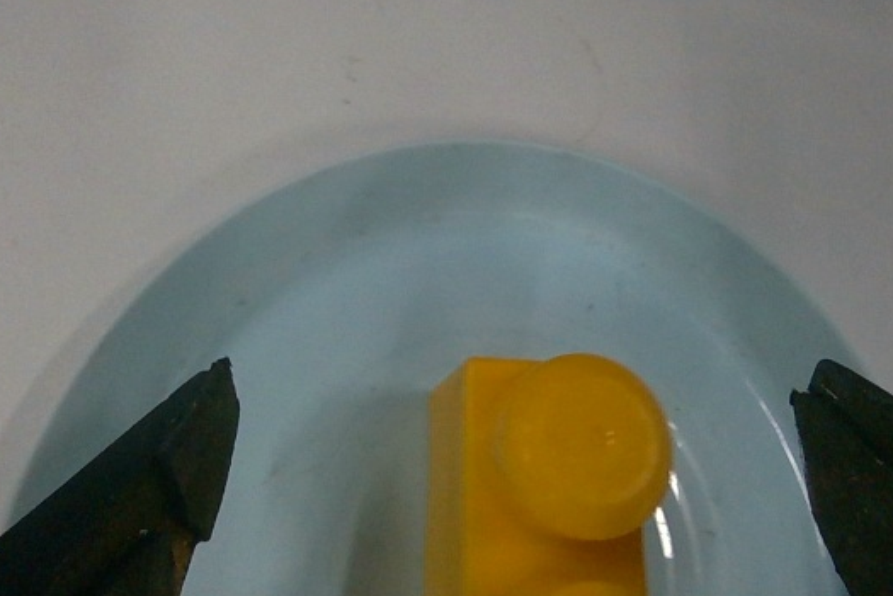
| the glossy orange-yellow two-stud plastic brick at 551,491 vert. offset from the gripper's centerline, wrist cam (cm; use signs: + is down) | 0.7 |
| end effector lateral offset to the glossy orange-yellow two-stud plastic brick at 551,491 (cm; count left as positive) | -0.4 |
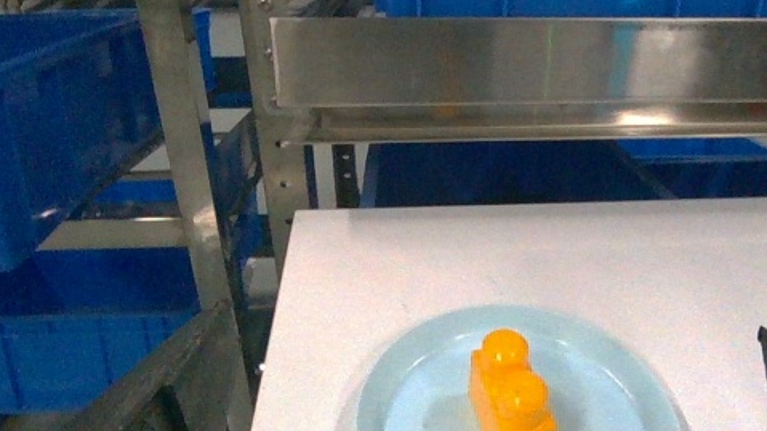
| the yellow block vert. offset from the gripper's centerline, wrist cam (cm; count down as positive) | 19.3 |
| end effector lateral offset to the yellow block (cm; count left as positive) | -2.7 |
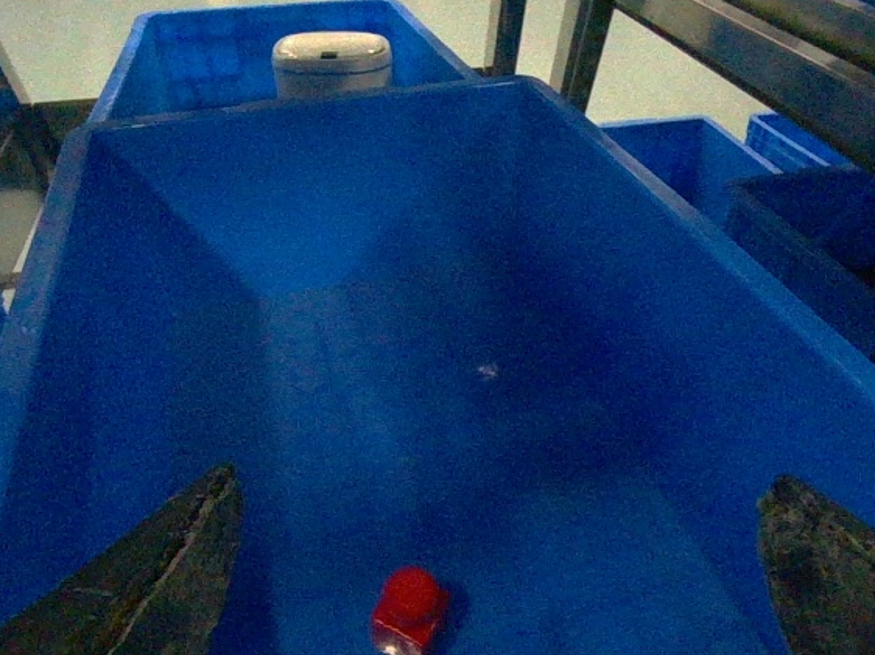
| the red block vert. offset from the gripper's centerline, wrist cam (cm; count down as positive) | 19.5 |
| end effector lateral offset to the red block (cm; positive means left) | 3.0 |
